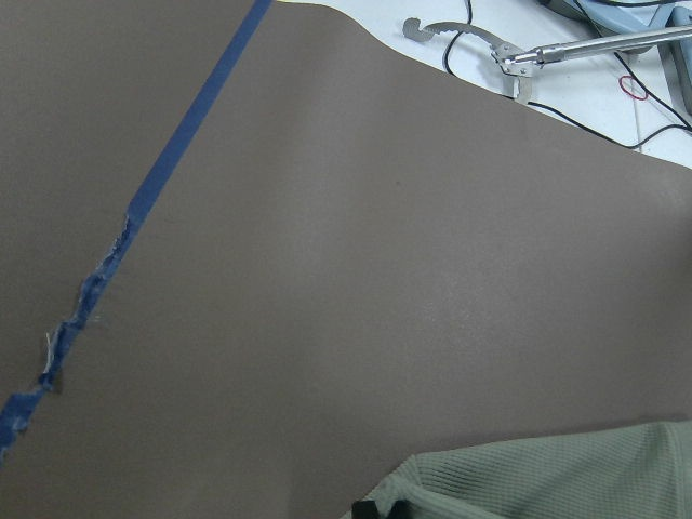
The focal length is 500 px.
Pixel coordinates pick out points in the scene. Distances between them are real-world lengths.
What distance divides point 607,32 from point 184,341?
0.674 metres

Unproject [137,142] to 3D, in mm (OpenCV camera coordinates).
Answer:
(-108, -62, 259)

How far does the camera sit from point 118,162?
25.0 centimetres

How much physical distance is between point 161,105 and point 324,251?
0.398 ft

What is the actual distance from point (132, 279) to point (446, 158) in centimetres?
19.8

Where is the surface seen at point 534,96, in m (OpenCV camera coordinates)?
(0.209, -0.184, 0.559)

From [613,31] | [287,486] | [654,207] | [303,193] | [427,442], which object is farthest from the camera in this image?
[613,31]

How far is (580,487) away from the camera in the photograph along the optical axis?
0.233 metres

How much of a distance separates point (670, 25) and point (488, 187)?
60.2cm

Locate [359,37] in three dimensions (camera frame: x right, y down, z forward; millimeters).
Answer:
(9, -156, 349)

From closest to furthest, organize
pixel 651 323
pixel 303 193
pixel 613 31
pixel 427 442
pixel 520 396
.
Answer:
pixel 427 442
pixel 520 396
pixel 303 193
pixel 651 323
pixel 613 31

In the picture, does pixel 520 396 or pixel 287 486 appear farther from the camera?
pixel 520 396

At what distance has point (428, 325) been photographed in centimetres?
25.5

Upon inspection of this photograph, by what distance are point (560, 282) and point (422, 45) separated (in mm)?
354

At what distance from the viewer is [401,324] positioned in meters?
0.251

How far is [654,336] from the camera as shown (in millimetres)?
293

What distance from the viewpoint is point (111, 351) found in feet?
0.676

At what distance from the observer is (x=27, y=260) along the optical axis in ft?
0.703

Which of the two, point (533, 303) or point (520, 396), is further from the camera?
point (533, 303)

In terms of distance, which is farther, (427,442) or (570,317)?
(570,317)

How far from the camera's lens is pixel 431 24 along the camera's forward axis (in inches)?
21.54

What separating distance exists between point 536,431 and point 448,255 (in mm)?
100

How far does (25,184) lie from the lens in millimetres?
231
